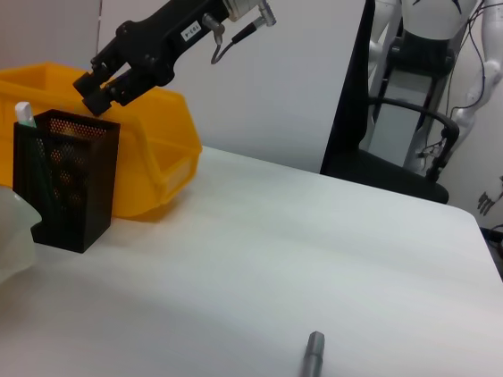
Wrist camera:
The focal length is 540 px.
Which side of the image would the yellow bin at 160,146 move toward on its way to the pen holder at 65,158, the left or the right?
left
Would a 0.042 m gap between the fingers be wide enough for the pen holder at 65,158?
no
